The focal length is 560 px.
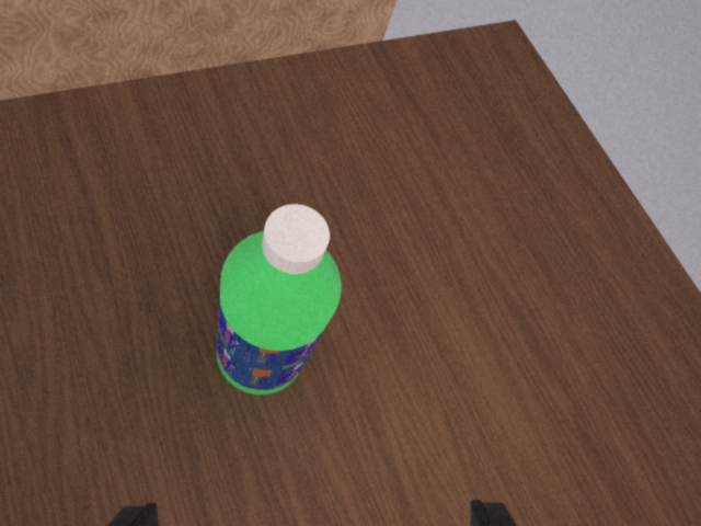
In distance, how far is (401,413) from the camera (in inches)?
16.85

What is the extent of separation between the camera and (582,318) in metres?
0.504

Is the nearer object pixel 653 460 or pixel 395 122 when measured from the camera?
pixel 653 460

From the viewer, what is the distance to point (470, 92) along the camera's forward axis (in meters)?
0.594

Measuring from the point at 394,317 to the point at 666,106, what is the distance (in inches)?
82.74

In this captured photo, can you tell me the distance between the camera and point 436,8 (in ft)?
6.689

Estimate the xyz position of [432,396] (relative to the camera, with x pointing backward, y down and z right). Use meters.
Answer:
(-0.440, 0.105, 0.064)

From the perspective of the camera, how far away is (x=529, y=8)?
2.165m

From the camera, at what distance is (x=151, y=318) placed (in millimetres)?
416

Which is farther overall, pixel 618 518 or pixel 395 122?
pixel 395 122

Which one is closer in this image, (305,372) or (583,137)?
(305,372)

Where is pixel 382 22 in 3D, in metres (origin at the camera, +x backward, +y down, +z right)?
(-0.926, -0.400, 0.054)

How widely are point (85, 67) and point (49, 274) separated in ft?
1.526

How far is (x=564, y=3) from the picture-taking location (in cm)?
222.9

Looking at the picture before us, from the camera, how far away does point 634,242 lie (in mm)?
557

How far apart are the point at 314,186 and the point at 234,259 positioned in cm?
21.6

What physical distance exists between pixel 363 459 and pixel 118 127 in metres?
0.341
